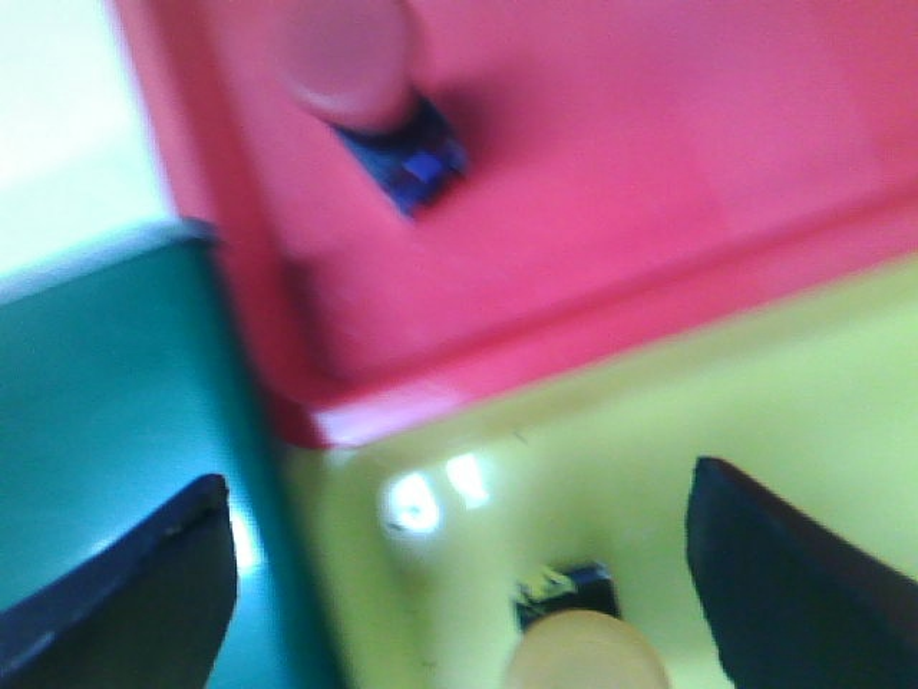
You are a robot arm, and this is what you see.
Homework: in the wrist camera image, how far above or below the gripper axis is the red-capped button at 350,65 in centimeters?
=> Up: 7.1 centimetres
What is the separation between the fingertips and the yellow cap at 590,652 in centimeters?
=> 5.8 centimetres
You're trying to reach the green belt at 548,586. Move left or right?
=> Right
Report the green belt at 548,586's offset above or below the gripper's aim line in the end effector's frame. In centimeters, please.
=> Down: 8.0 centimetres
Can you confirm the jaws are lined up with the red tray at 646,203 to within 4 centimetres? Reply YES or NO.
=> NO
What distance lies between the yellow tray at 802,415 and the tips of the gripper in centimeters?
=> 15.0 centimetres
